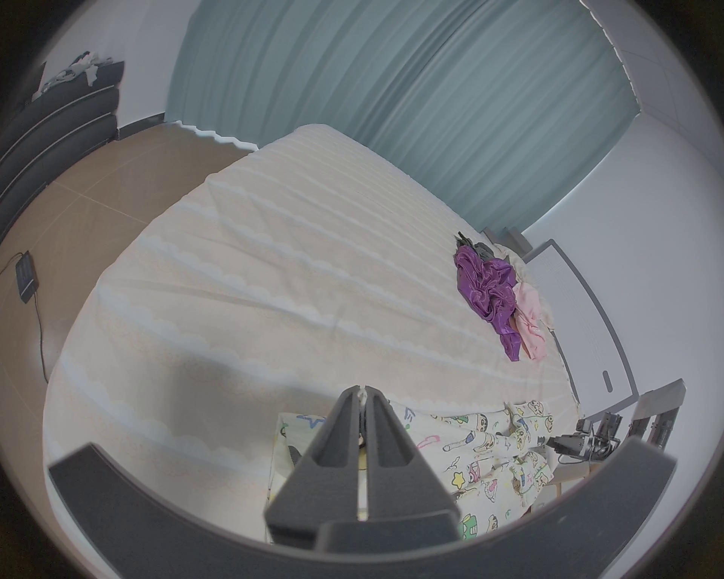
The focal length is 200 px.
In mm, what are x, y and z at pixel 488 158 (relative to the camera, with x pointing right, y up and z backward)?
(949, 974, -1127)

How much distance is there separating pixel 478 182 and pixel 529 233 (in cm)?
88.8

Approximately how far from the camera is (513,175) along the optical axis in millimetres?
1195

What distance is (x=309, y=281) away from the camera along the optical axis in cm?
23.9

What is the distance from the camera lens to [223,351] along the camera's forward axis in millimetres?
144

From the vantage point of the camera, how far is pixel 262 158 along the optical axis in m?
0.355

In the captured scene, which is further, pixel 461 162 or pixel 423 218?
pixel 461 162

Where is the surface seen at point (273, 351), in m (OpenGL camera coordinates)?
(-0.081, -0.058, -0.168)

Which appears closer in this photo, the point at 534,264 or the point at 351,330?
the point at 351,330

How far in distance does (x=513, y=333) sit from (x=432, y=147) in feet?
4.206

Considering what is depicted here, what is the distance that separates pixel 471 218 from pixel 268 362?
1.898m

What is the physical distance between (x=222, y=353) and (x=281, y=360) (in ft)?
0.173

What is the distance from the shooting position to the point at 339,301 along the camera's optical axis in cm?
24.6

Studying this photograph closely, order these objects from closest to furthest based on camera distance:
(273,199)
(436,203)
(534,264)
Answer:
1. (273,199)
2. (436,203)
3. (534,264)

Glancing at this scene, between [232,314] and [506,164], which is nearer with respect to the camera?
[232,314]

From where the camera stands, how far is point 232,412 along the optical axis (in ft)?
0.397

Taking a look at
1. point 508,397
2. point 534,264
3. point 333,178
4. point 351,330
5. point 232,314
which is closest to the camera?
point 232,314

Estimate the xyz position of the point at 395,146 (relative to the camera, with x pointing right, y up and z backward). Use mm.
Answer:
(236, 969, -1130)

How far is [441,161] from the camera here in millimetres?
1186

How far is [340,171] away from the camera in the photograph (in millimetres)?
516

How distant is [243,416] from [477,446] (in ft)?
0.912

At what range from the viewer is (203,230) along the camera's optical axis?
19.3 centimetres

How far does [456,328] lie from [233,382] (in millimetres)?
371
